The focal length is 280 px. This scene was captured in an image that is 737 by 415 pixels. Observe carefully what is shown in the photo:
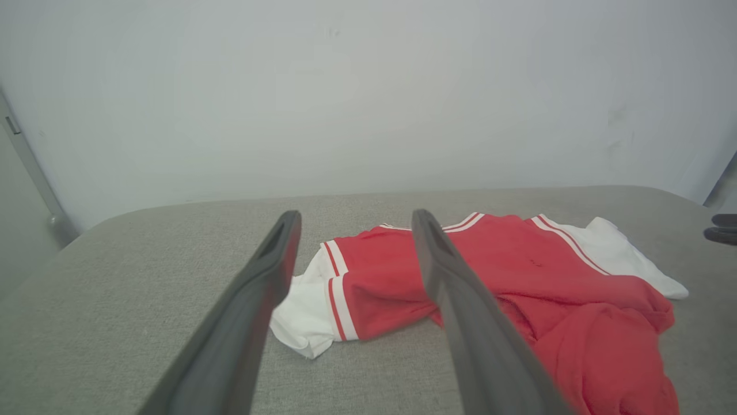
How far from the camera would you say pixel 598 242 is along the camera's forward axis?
1.157ft

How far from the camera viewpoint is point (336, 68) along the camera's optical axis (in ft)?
1.83

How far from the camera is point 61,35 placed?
1.524 ft

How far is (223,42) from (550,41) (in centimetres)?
67.0

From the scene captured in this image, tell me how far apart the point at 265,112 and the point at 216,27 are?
0.17 m

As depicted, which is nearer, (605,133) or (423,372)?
(423,372)

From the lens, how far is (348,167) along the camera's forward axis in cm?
65.8

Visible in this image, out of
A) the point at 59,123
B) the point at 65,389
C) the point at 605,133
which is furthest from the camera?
the point at 605,133

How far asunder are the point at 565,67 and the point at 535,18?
13.9cm

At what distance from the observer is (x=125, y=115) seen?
0.55 meters

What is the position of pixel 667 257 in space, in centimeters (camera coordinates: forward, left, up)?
(33.5, -38.4, -7.4)

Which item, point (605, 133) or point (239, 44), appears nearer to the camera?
point (239, 44)

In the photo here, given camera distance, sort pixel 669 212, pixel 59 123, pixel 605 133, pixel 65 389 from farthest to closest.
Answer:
pixel 605 133
pixel 59 123
pixel 669 212
pixel 65 389

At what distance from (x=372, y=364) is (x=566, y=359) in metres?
0.14

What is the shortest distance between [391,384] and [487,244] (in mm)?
205

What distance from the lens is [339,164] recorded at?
2.137 ft

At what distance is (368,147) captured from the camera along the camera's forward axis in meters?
0.64

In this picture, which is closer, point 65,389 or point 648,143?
point 65,389

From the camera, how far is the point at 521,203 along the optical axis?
0.46 meters

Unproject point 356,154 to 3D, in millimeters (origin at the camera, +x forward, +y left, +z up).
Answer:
(645, 22, 104)

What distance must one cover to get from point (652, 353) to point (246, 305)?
27.3 centimetres

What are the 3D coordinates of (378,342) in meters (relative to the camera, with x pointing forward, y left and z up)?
(0.235, -0.010, -0.120)

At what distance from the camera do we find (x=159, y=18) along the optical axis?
0.48 meters
